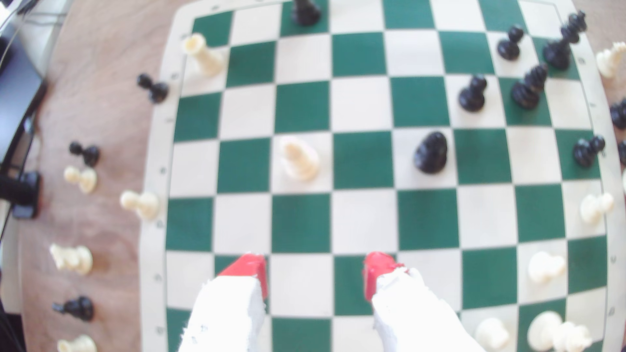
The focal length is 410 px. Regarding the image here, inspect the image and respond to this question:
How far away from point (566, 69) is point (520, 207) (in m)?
0.114

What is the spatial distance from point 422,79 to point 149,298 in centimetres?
23.0

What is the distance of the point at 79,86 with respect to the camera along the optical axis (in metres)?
0.297

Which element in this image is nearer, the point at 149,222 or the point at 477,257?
the point at 477,257

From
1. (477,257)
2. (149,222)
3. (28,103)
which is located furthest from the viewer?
(28,103)

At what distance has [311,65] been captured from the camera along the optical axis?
25.9 centimetres

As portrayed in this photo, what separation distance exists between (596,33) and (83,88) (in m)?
0.456

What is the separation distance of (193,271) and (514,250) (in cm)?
19.6

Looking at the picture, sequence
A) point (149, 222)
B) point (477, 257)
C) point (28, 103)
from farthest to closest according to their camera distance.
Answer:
point (28, 103)
point (149, 222)
point (477, 257)

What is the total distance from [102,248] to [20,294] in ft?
0.478

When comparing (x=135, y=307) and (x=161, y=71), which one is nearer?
(x=135, y=307)

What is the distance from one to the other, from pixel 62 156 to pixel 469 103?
1.070 feet

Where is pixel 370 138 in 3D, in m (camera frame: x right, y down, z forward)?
(0.025, -0.027, 0.240)

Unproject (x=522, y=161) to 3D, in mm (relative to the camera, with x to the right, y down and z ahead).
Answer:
(119, -14, 222)

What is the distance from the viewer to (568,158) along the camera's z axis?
0.217 metres

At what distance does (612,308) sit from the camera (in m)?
0.187

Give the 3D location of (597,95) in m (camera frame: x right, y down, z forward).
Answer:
(0.198, -0.065, 0.223)

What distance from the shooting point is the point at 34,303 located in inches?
9.84

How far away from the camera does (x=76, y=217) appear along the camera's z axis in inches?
10.28

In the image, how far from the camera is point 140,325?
23.2 centimetres

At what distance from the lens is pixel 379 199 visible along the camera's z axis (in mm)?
230

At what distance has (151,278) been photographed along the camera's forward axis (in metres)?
0.238
